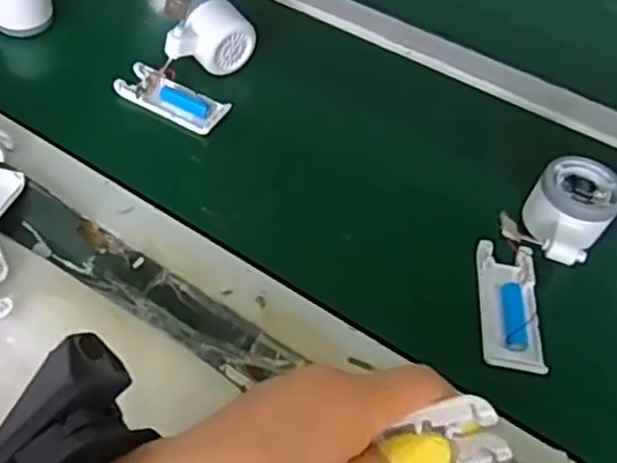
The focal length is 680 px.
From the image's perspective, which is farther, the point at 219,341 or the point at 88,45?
the point at 88,45

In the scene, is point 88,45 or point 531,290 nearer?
point 531,290

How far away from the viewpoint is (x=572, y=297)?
55.5 cm

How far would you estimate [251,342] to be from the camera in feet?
1.545

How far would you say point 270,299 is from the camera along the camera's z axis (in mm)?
494

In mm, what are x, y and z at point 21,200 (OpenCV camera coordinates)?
(-225, -24, 506)

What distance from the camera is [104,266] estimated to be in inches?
19.33

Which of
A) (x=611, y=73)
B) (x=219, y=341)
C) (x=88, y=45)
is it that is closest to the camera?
(x=219, y=341)

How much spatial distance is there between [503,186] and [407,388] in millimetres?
341

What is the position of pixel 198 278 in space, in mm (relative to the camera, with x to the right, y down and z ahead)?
(-82, 35, 497)

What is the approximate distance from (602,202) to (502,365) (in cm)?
14.7

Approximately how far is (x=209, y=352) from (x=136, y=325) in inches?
2.10

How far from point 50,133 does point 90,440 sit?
502 millimetres

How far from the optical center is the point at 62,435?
0.866 ft

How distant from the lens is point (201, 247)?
0.513 metres

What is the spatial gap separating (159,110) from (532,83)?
34.4 centimetres

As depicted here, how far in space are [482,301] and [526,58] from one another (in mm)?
418

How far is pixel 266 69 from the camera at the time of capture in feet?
2.147

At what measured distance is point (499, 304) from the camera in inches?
20.33

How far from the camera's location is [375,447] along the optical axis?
0.286 m

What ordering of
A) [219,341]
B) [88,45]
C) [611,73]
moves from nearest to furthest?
[219,341] < [88,45] < [611,73]

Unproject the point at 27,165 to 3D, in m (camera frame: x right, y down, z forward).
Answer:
(-0.232, -0.054, 0.533)
